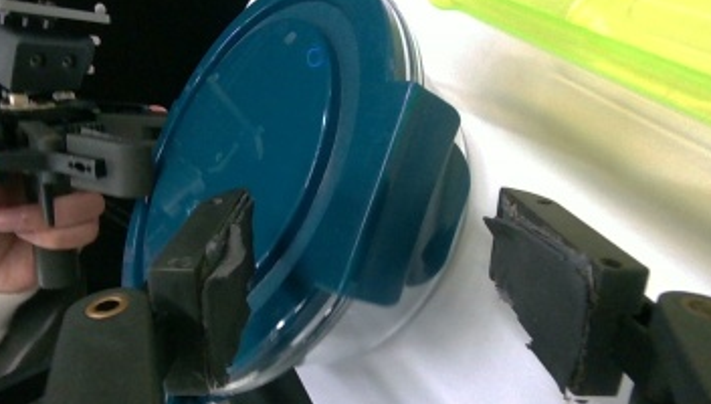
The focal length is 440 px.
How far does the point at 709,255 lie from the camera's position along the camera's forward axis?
0.108m

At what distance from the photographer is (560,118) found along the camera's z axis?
14.4 cm

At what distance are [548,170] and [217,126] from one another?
118mm

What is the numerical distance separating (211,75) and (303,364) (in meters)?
0.130

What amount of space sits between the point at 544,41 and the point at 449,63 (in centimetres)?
8.5

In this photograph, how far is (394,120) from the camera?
0.083 metres

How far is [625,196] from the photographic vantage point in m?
0.124

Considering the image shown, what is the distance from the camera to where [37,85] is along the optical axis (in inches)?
8.45

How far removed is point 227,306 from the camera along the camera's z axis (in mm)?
72

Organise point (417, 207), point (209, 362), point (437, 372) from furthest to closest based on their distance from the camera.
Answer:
1. point (437, 372)
2. point (417, 207)
3. point (209, 362)

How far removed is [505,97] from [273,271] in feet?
0.364

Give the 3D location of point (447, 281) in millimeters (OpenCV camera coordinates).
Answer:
(31, 27, 152)

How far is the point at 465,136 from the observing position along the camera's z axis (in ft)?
0.549

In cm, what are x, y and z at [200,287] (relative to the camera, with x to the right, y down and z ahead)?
(-2.3, 1.3, 6.3)

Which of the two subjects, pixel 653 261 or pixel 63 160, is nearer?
pixel 653 261

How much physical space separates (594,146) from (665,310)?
0.080 m

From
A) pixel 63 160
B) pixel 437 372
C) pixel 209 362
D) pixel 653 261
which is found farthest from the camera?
pixel 63 160

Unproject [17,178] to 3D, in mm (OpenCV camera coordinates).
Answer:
(-179, -12, 223)

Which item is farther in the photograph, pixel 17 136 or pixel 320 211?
pixel 17 136

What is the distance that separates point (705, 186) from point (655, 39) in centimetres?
4.8

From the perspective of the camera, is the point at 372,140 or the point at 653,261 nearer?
the point at 372,140

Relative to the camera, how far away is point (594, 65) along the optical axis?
93 mm

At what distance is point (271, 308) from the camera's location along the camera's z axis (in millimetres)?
92
